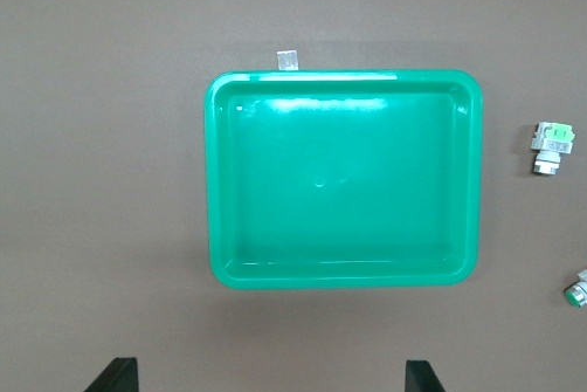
Q: What would it take, sideways and vertically, for the arm to point at the green tray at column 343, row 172?
A: Right by 6.2 centimetres, then up by 5.8 centimetres.
Q: What is the remaining forward travel for the fingers to reach the green tray?
A: 41.7 centimetres.
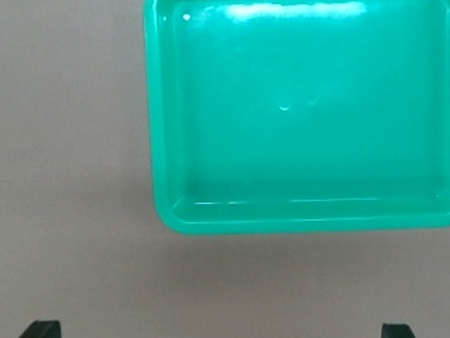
Q: What would it take, sideways and vertically, for the arm to point at the green tray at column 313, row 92?
A: Right by 6.8 centimetres, then up by 6.6 centimetres.
Q: What is the remaining forward travel for the fingers to reach the green tray?
A: 41.0 centimetres.
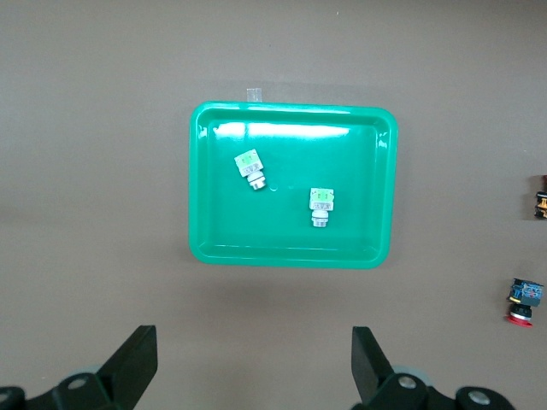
Q: What would it take, sideways and vertically, for the arm to point at the green tray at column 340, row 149?
A: Right by 11.8 centimetres, then up by 12.7 centimetres.
Q: What is the remaining forward travel for the fingers to reach the green tray?
A: 40.5 centimetres.
